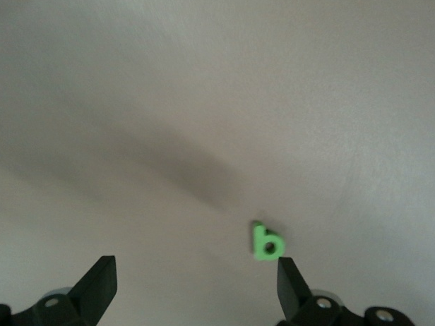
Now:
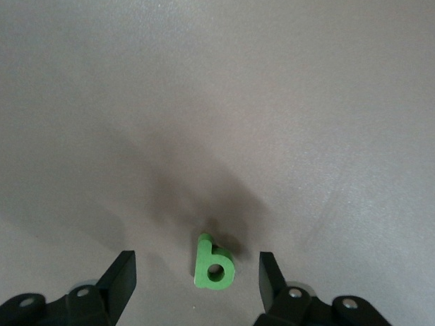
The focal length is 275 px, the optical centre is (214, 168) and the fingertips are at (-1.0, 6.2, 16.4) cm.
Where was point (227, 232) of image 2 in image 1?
[273, 217]
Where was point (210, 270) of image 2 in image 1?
[265, 247]
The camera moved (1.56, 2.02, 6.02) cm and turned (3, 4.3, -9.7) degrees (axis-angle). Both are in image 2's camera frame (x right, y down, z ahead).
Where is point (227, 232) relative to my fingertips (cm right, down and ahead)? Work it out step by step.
Match in image 1: (273, 217)
Lens distortion: small
With the camera's turn undone = (273, 217) rotated by (-3, -4.3, 9.7) degrees = (242, 239)
Parallax in x = 242 - 227 = 15 px
Pixels from centre = 242 - 214 = 28 px
Depth = (focal length * move right - pixels from centre * move ahead) / parallax = (275 * 1.56 - 28 * 6.02) / 15 = (429 - 168.56) / 15 = 260.44 / 15 = 17.4 cm
Right of the camera = (x - centre x) * depth / focal length = (227 - 214) * 17.4 / 275 = 0.8 cm
Down from the camera = (y - centre y) * depth / focal length = (232 - 168) * 17.4 / 275 = 4.0 cm
From the fingertips = (right, down, depth) - fingertips = (0.8, 4.0, 17.4) - (-1.0, 6.2, 16.4) = (1.8, -2.2, 1.0) cm
Between the fingers? no
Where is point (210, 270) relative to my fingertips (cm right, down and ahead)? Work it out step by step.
Match in image 1: (265, 247)
Lens distortion: small
With the camera's turn undone = (265, 247) rotated by (-3, -4.3, 9.7) degrees = (229, 268)
Parallax in x = 229 - 210 = 19 px
Pixels from centre = 229 - 214 = 15 px
Depth = (focal length * move right - pixels from centre * move ahead) / parallax = (275 * 1.56 - 15 * 6.02) / 19 = (429 - 90.3) / 19 = 338.7 / 19 = 17.8 cm
Right of the camera = (x - centre x) * depth / focal length = (210 - 214) * 17.8 / 275 = -0.3 cm
Down from the camera = (y - centre y) * depth / focal length = (270 - 168) * 17.8 / 275 = 6.6 cm
From the fingertips = (right, down, depth) - fingertips = (-0.3, 6.6, 17.8) - (-1.0, 6.2, 16.4) = (0.7, 0.4, 1.4) cm
Between the fingers? maybe
